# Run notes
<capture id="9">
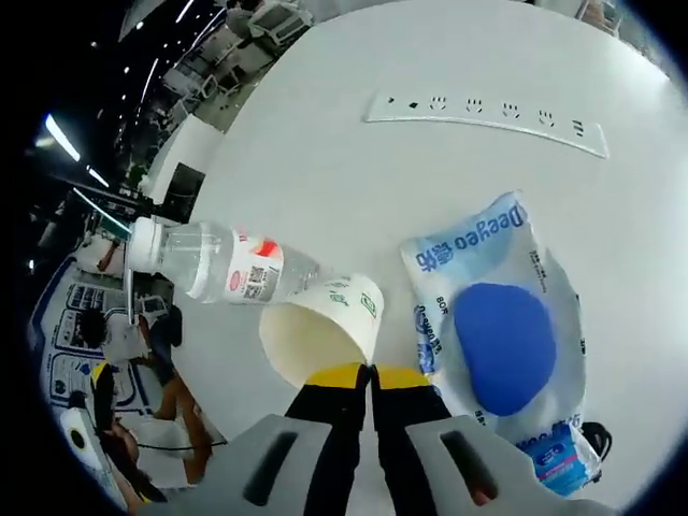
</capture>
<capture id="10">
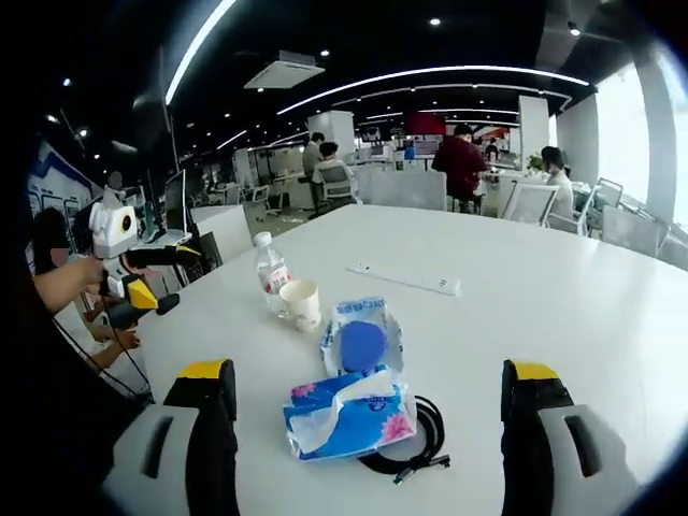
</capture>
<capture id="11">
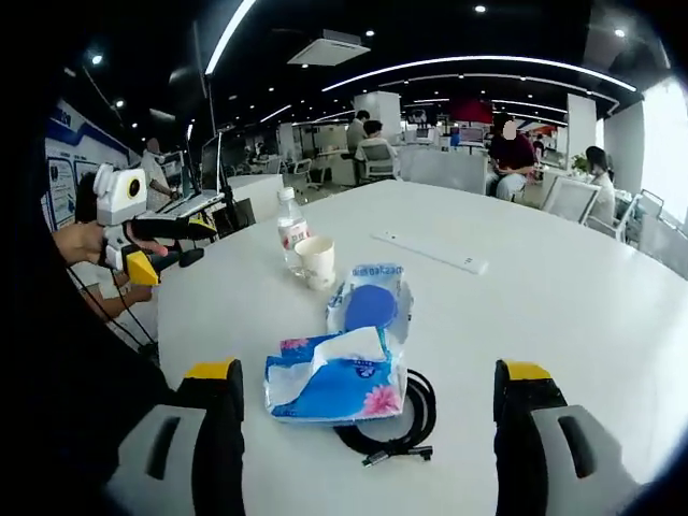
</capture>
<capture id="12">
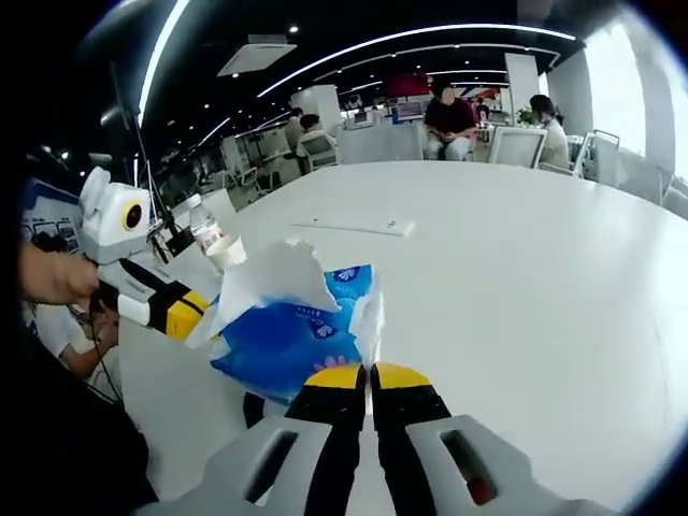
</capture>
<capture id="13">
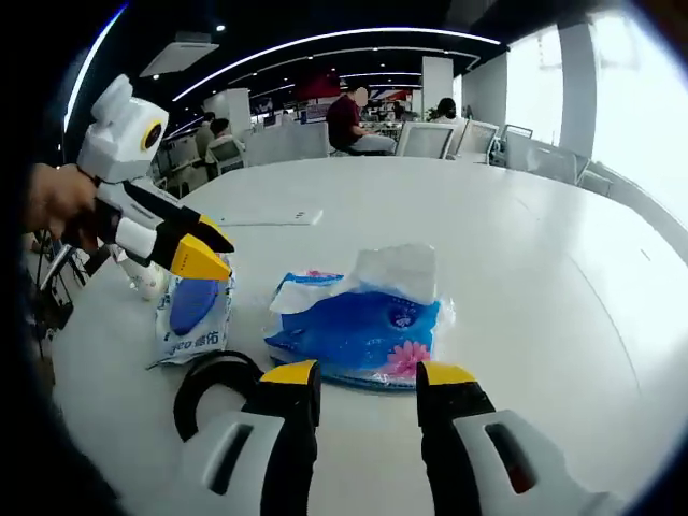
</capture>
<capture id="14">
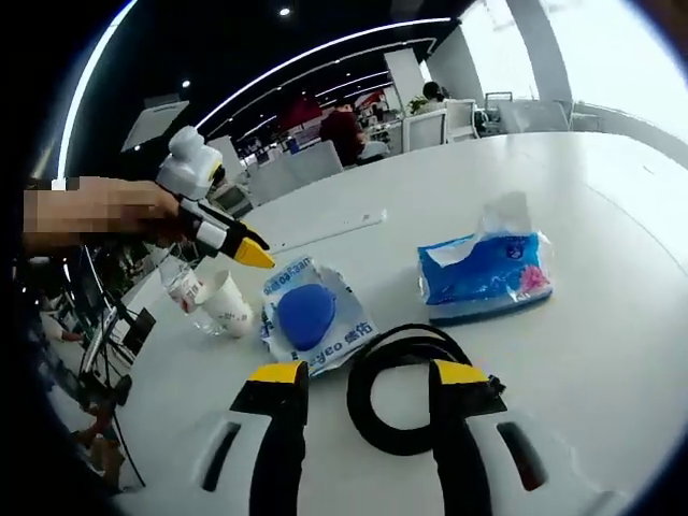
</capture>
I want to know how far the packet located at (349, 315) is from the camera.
0.244 meters.
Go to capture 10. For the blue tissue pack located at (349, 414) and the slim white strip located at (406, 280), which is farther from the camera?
The slim white strip.
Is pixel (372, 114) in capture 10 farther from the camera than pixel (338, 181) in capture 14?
Yes.
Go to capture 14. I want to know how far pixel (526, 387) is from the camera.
0.126 meters.
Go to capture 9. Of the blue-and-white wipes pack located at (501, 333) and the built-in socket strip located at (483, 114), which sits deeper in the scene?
The built-in socket strip.
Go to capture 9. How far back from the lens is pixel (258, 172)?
0.327 meters.
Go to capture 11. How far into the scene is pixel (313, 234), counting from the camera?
0.640 meters.
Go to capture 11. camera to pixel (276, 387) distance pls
0.180 meters.
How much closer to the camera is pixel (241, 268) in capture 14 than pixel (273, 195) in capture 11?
1.596 meters.
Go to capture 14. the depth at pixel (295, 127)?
2.844 meters.
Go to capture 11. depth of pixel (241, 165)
4.526 meters.
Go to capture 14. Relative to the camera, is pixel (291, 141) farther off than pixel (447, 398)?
Yes.
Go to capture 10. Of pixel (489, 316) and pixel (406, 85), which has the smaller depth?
Pixel (489, 316).
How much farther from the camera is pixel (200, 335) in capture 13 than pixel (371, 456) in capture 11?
0.026 meters.
